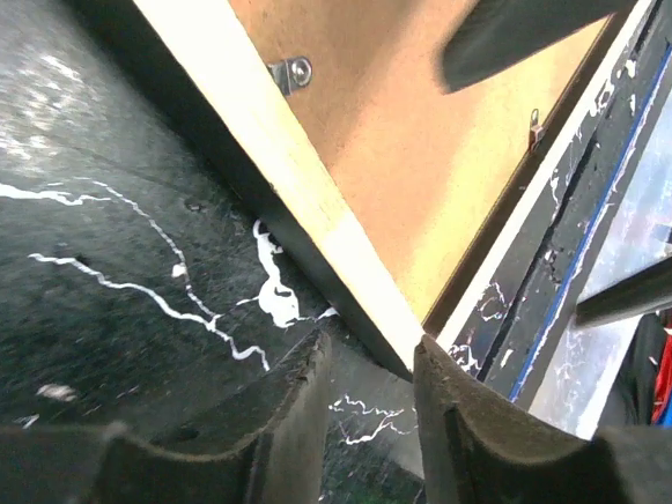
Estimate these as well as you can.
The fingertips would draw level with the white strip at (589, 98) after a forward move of 157 mm.
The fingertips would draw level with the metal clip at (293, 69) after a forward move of 33 mm.
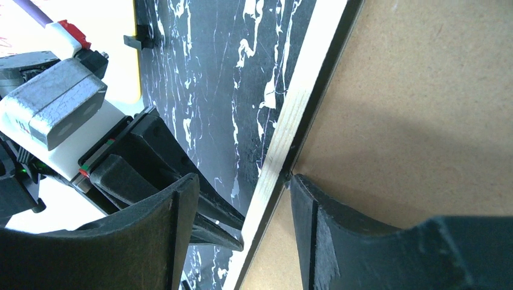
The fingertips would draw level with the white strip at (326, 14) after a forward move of 25 mm.
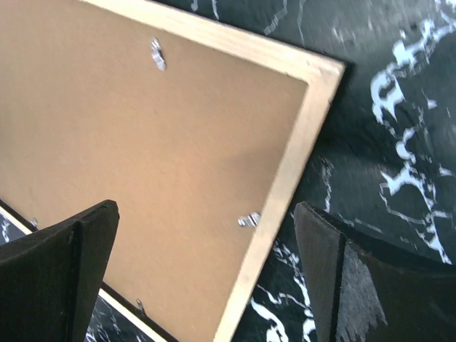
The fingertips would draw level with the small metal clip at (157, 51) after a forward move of 136 mm.
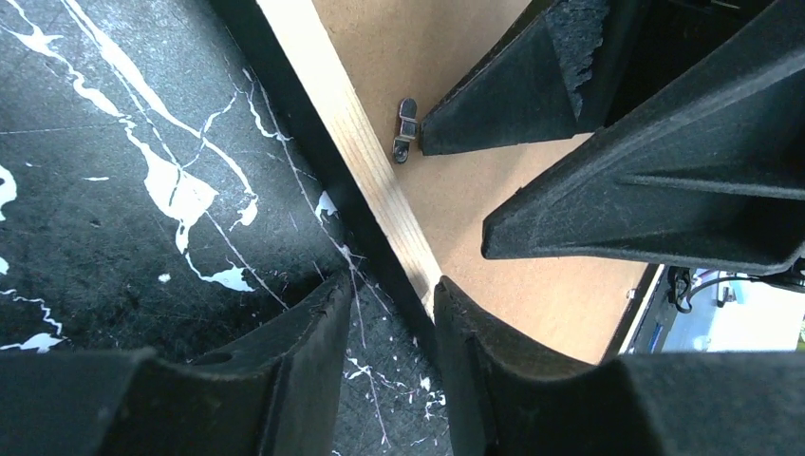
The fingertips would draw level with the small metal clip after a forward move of 38 mm.
